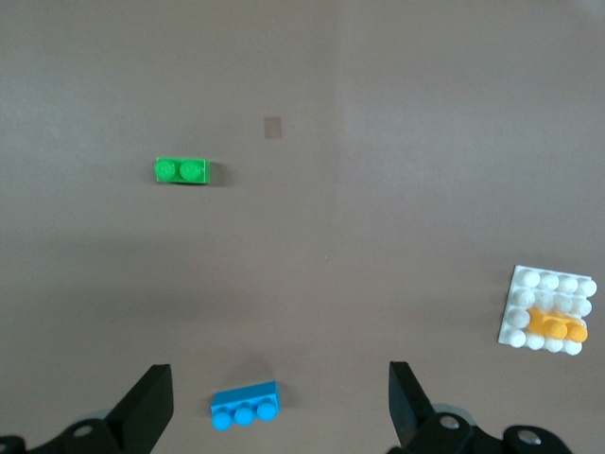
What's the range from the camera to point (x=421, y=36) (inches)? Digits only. 20.4
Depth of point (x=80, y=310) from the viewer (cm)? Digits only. 52.6
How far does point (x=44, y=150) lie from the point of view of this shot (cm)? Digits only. 49.8
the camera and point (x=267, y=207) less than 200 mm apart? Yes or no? no
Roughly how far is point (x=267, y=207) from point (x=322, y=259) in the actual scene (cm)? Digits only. 11.2
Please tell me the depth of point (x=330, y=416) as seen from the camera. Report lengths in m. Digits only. 0.575
